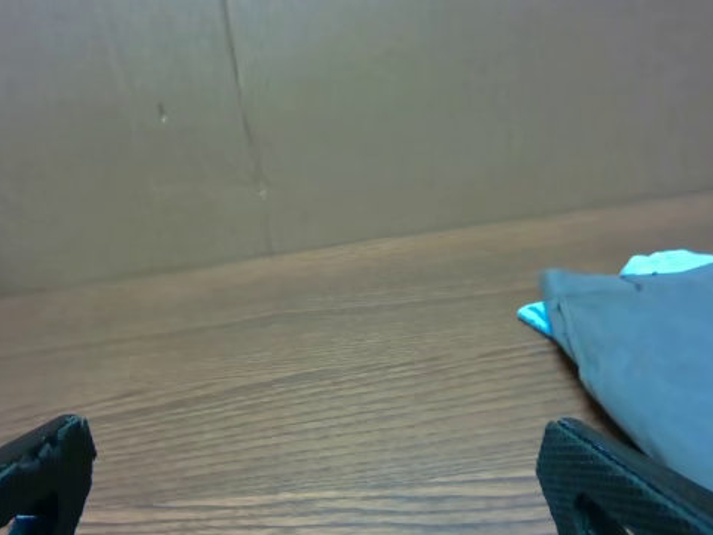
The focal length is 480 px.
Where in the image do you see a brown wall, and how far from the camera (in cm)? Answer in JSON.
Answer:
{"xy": [291, 119], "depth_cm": 58.1}

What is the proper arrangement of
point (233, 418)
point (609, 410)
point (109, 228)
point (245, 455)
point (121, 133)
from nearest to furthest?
point (609, 410) → point (245, 455) → point (233, 418) → point (121, 133) → point (109, 228)

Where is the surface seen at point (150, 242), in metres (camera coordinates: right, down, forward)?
(-0.281, -0.034, 0.635)

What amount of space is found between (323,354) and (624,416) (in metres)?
0.234

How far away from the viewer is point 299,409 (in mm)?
372

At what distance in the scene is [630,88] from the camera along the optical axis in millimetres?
589

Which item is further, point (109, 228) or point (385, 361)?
point (109, 228)

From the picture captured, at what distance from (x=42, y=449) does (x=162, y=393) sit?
365mm

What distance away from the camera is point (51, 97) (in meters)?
0.551

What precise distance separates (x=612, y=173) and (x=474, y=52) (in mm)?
235

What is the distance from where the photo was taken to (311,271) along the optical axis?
58.6cm

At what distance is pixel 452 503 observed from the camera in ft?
0.938

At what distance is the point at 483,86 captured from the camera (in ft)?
1.898

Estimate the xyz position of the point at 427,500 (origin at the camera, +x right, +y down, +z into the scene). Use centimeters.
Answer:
(4.1, 13.8, 29.0)

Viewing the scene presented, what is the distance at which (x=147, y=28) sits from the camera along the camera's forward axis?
20.80 inches

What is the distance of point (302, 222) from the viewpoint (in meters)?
0.634

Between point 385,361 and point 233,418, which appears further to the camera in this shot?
point 385,361

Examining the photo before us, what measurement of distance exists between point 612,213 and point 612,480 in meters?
0.609
